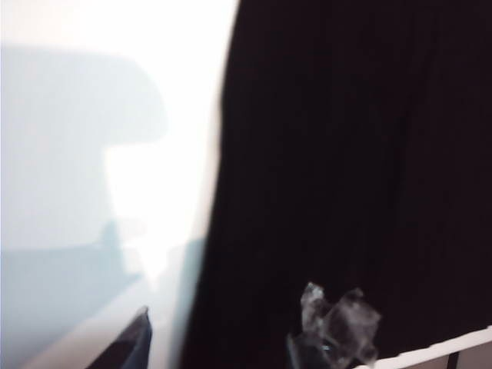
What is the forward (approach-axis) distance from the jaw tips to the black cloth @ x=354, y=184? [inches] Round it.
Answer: 4
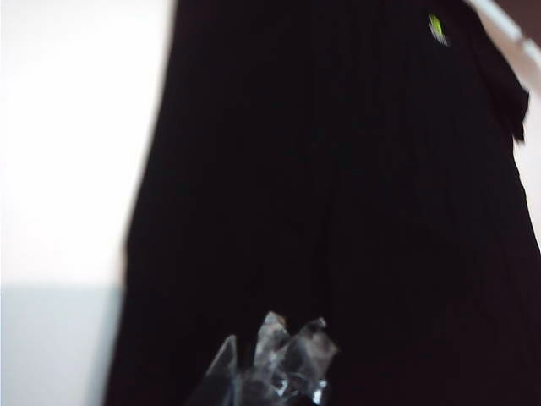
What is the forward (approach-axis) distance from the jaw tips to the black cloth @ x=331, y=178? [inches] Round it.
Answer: 8
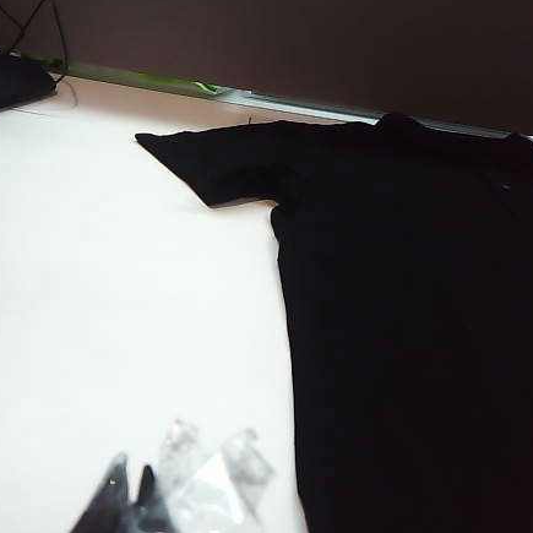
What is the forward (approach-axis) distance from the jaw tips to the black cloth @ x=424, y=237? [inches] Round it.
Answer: 14
